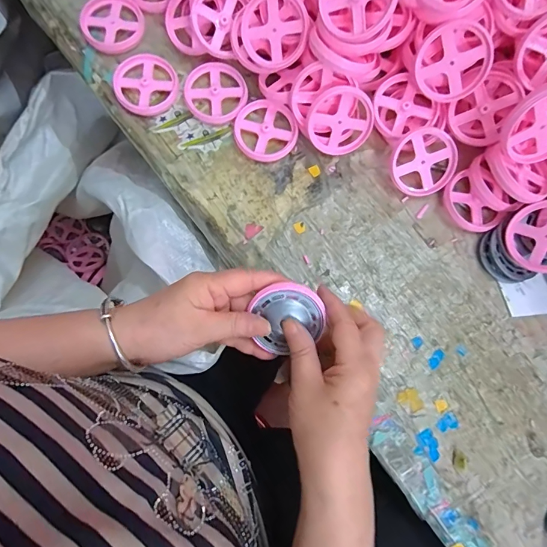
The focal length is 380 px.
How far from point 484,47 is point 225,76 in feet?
0.825

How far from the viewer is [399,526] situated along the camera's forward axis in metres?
0.488

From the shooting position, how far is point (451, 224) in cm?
39.0

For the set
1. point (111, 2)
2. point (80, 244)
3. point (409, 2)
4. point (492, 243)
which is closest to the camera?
point (409, 2)

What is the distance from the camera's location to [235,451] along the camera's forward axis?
1.023ft

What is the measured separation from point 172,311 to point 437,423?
0.261m

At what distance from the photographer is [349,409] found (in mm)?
258

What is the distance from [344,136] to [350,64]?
0.068 metres

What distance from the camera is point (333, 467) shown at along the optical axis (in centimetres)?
25.2

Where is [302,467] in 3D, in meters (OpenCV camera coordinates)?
(0.020, 0.131, 0.256)

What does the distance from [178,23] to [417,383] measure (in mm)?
442

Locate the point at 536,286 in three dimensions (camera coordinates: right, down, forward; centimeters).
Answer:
(26.4, 1.3, 38.2)

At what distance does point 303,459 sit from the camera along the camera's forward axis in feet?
0.843

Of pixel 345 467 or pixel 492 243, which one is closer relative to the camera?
pixel 345 467

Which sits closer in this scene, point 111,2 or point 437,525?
point 437,525

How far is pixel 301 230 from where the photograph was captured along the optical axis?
1.253 ft

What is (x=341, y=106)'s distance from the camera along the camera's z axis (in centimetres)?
36.5

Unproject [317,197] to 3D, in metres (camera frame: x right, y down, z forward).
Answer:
(0.045, -0.078, 0.390)

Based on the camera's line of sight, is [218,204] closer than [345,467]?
No

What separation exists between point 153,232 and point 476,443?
368 mm

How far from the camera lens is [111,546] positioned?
0.186 m

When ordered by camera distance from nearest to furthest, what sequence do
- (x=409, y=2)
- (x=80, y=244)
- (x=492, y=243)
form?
(x=409, y=2)
(x=492, y=243)
(x=80, y=244)

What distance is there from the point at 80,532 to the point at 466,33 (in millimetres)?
475
